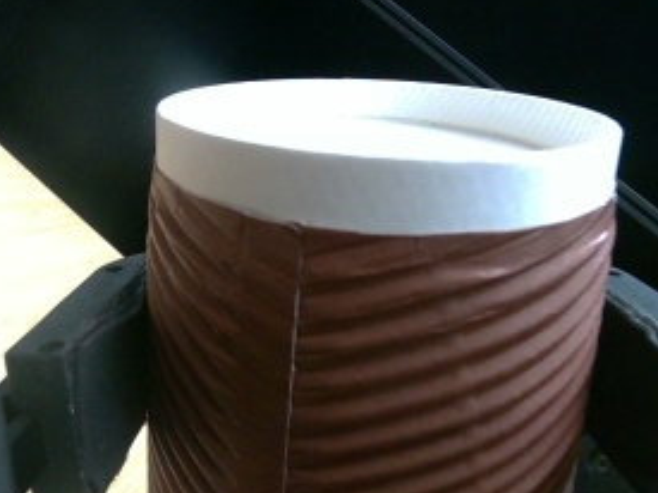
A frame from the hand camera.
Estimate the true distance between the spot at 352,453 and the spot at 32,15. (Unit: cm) 144.5 centimetres
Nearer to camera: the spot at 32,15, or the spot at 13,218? the spot at 13,218
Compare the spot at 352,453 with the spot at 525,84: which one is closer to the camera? the spot at 352,453
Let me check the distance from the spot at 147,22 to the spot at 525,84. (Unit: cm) 81.6 centimetres
